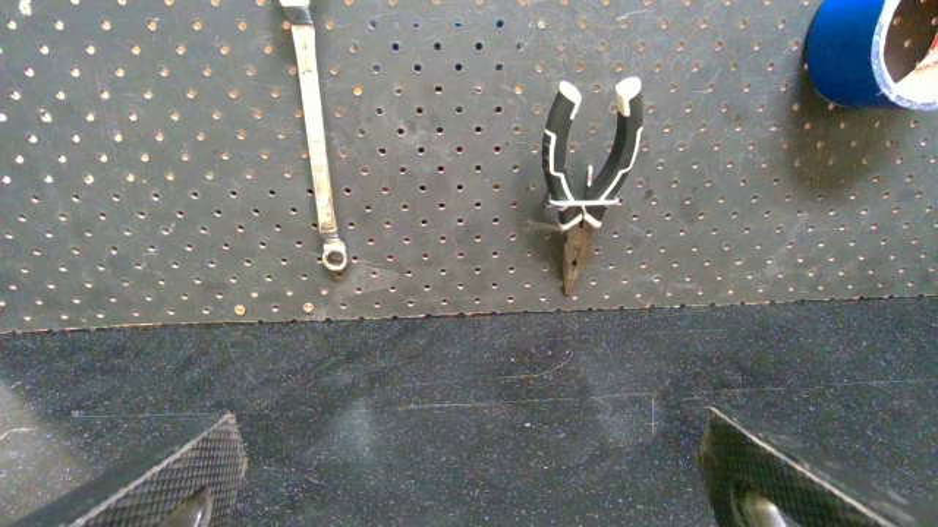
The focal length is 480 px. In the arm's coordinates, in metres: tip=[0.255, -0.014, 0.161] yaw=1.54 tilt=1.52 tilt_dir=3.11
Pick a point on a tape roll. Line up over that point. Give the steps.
Tape roll: at (871, 44)
Spot straight below the gripper: below the picture
Error right in the picture ≈ 0.214 m
Error up in the picture ≈ 0.238 m
Picture right, in the arm's axes = (cos(yaw), sin(yaw)) = (cos(1.54), sin(1.54)) = (0.031, 1.000)
Picture up, in the arm's axes = (-sin(yaw), cos(yaw)) = (-1.000, 0.031)
Move = error right × picture right + error up × picture up = 0.214 × (0.031, 1.000) + 0.238 × (-1.000, 0.031) = (-0.231, 0.221) m
New position = tip + move = (0.255, -0.014) + (-0.231, 0.221) = (0.024, 0.207) m
Distance to move = √((-0.231)² + 0.221²) = 0.320 m
Lined up to begin with (within 0.02 m)? 0.320 ≥ 0.02, so no
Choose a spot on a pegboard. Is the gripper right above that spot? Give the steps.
Pegboard: at (777, 211)
Spot straight below the gripper: below the picture
Error right in the picture ≈ 0.225 m
Error up in the picture ≈ 0.279 m
Picture right, in the arm's axes = (cos(yaw), sin(yaw)) = (cos(1.54), sin(1.54)) = (0.031, 1.000)
Picture up, in the arm's axes = (-sin(yaw), cos(yaw)) = (-1.000, 0.031)
Move = error right × picture right + error up × picture up = 0.225 × (0.031, 1.000) + 0.279 × (-1.000, 0.031) = (-0.272, 0.234) m
New position = tip + move = (0.255, -0.014) + (-0.272, 0.234) = (-0.017, 0.220) m
Distance to move = √((-0.272)² + 0.234²) = 0.359 m
Lined up (within 0.02 m)? 0.359 ≥ 0.02, so no
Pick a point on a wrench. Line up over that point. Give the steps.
Wrench: at (333, 255)
Spot straight below the gripper: below the picture
Error right in the picture ≈ -0.105 m
Error up in the picture ≈ 0.234 m
Picture right, in the arm's axes = (cos(yaw), sin(yaw)) = (cos(1.54), sin(1.54)) = (0.031, 1.000)
Picture up, in the arm's axes = (-sin(yaw), cos(yaw)) = (-1.000, 0.031)
Move = error right × picture right + error up × picture up = -0.105 × (0.031, 1.000) + 0.234 × (-1.000, 0.031) = (-0.237, -0.098) m
New position = tip + move = (0.255, -0.014) + (-0.237, -0.098) = (0.018, -0.112) m
Distance to move = √((-0.237)² + (-0.098)²) = 0.256 m
Lined up to begin with (within 0.02 m)? 0.256 ≥ 0.02, so no
